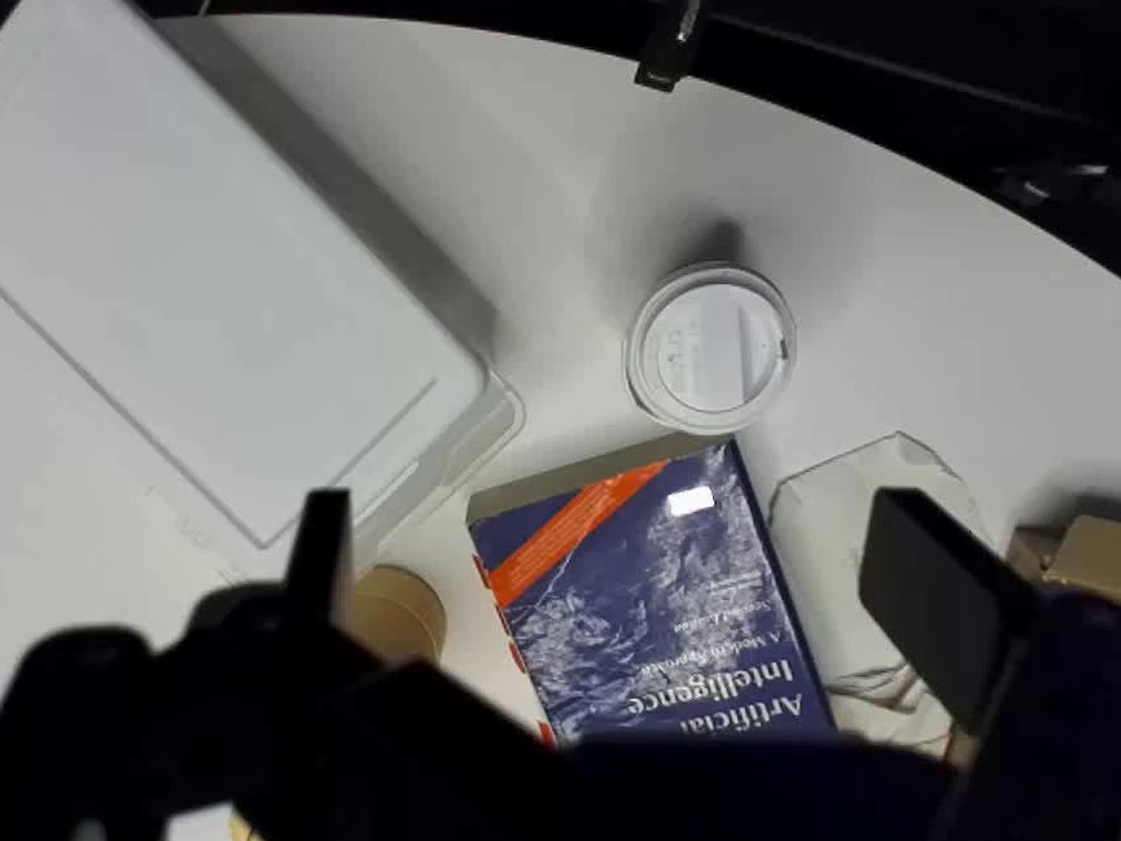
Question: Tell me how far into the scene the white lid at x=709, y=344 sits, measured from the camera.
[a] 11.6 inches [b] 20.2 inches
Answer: [b]

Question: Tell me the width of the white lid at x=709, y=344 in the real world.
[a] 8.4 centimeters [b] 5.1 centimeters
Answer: [a]

